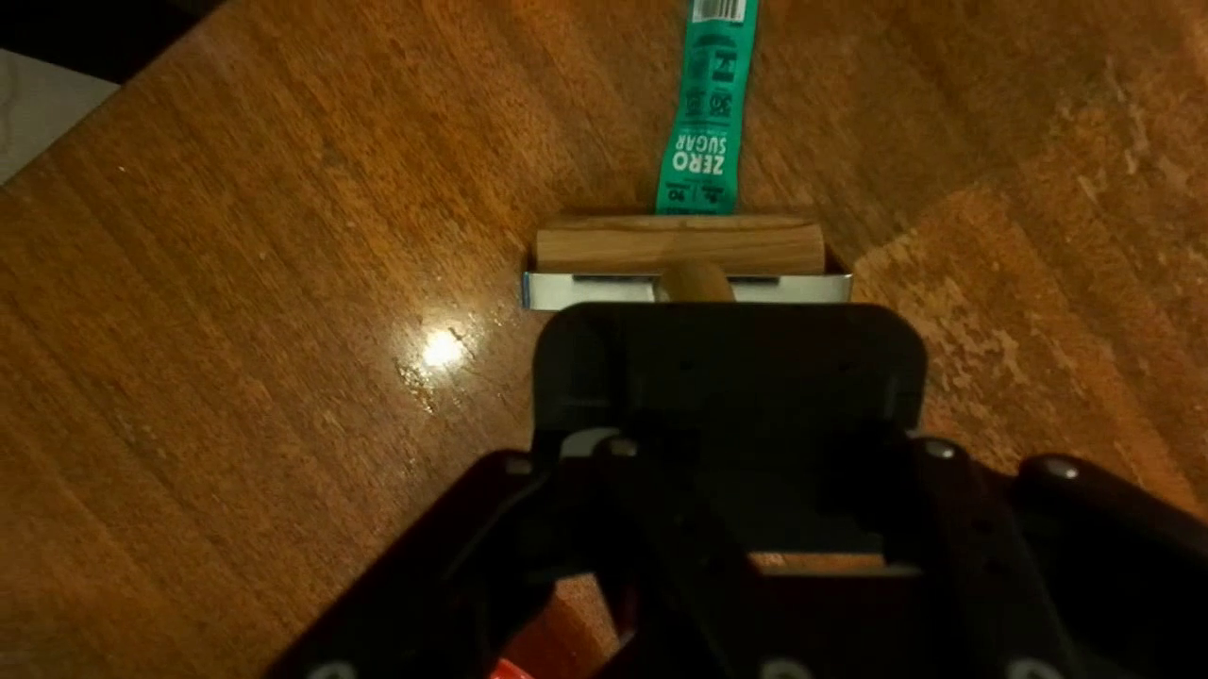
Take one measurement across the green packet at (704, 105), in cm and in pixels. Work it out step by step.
Physical span ≈ 2.7 cm
Edge pixels: (679, 103), (742, 110)
Apparent span = √((742 - 679)² + (110 - 103)²) = 63 px
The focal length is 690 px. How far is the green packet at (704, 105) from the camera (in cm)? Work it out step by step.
Distance = focal length · physical span / apparent span = 690 · 2.7 / 63 = 29.6 cm
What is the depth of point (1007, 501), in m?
0.106
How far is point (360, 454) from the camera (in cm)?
33.1
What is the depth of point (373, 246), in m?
0.316
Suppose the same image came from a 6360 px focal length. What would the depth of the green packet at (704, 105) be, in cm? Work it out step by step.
Distance = focal length · physical span / apparent span = 6360 · 2.7 / 63 = 272.6 cm
